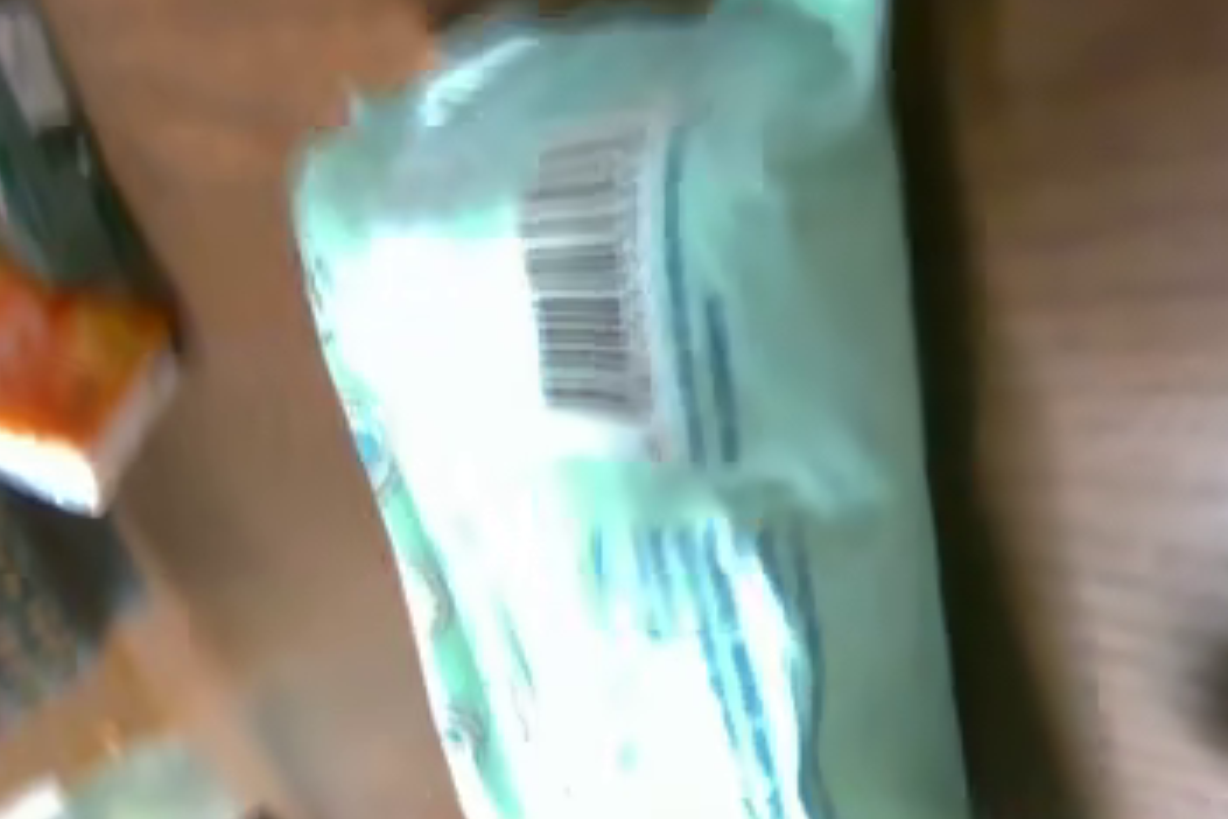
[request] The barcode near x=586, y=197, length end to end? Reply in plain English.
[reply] Estimated 0.023 meters.
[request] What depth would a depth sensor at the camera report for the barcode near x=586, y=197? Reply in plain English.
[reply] Close to 0.090 meters.
